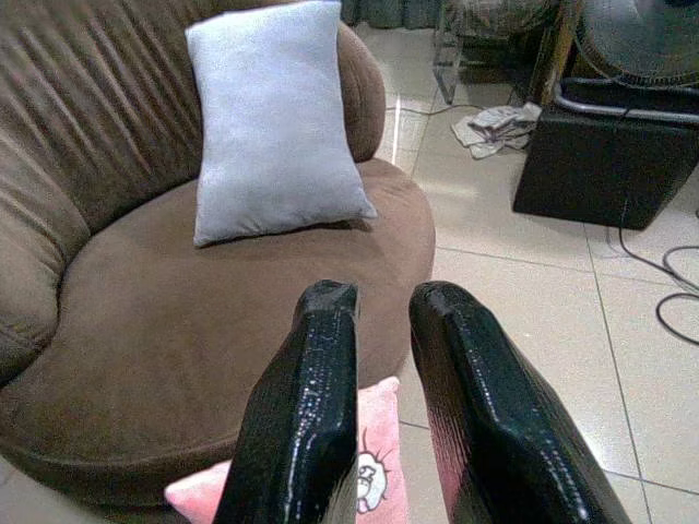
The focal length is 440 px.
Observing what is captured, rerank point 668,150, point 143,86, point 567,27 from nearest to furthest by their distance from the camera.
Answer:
point 143,86 < point 668,150 < point 567,27

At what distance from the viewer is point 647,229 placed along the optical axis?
129.3cm

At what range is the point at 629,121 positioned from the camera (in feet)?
3.68

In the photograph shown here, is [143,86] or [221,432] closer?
[221,432]

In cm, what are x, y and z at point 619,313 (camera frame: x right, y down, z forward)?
(66.1, 13.6, 106.7)

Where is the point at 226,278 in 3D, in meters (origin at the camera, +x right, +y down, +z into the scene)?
(-0.173, 0.030, 0.632)

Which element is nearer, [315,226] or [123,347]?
[123,347]

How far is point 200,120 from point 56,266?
0.36m

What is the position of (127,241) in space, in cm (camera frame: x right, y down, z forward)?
(-36.4, -2.6, 73.0)

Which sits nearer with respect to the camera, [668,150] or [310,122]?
[310,122]

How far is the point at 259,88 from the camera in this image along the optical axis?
682mm

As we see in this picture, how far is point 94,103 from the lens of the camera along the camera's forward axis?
2.351ft

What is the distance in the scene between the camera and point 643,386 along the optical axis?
925mm

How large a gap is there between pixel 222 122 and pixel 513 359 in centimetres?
68.3

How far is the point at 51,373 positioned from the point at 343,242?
424 millimetres

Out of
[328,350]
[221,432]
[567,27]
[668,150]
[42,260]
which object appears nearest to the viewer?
[328,350]

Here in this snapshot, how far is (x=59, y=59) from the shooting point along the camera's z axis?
68.2 centimetres

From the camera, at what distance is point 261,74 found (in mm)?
688

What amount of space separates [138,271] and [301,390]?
2.231ft

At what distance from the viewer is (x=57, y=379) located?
54.0cm

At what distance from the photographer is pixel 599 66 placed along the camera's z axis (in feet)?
3.77

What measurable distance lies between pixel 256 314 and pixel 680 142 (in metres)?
1.14

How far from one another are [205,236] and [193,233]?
6.5 centimetres
